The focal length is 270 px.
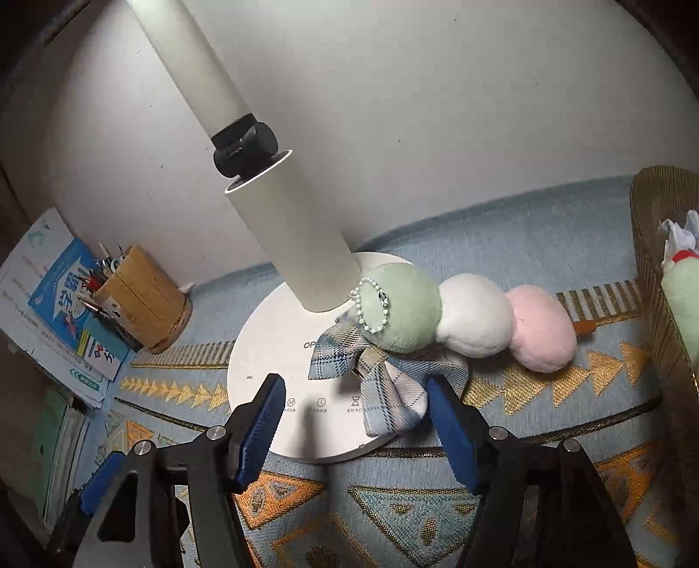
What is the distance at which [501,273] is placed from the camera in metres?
0.164

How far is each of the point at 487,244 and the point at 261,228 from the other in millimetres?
160

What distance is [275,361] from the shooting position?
17.1cm

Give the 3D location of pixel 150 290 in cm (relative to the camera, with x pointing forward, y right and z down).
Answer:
(24.9, -23.5, -2.2)

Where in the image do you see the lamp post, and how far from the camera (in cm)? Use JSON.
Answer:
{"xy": [288, 227], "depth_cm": 13.9}

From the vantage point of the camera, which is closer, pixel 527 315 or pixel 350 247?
pixel 527 315

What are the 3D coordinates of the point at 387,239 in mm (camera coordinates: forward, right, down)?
(220, 29, -59)

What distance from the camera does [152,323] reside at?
0.256 metres

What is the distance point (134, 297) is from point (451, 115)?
0.347 m

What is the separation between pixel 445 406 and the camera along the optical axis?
9.1 centimetres

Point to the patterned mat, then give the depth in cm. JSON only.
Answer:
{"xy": [546, 393], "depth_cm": 10.5}

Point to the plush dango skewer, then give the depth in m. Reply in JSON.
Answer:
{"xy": [468, 317], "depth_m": 0.103}

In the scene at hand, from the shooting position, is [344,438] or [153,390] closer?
[344,438]

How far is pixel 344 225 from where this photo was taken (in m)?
0.220

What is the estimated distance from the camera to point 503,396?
0.380 ft

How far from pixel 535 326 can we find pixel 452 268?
0.092 metres

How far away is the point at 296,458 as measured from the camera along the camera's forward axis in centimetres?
12.2

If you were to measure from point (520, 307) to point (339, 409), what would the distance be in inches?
4.00

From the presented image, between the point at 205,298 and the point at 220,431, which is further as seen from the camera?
the point at 205,298

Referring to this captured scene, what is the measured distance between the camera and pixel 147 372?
0.877 feet
